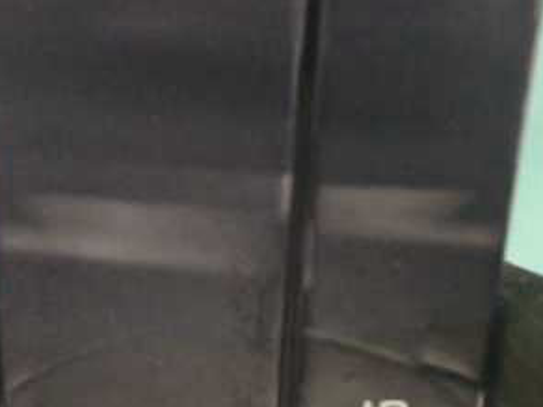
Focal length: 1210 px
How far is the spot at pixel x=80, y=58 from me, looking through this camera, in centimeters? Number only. 10.6
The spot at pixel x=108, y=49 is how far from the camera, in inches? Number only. 4.2
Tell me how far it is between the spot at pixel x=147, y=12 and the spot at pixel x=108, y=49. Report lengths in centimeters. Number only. 0.5
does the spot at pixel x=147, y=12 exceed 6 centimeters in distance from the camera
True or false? True
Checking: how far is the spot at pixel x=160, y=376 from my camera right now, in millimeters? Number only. 121
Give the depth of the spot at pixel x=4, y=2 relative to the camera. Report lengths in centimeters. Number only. 10.2
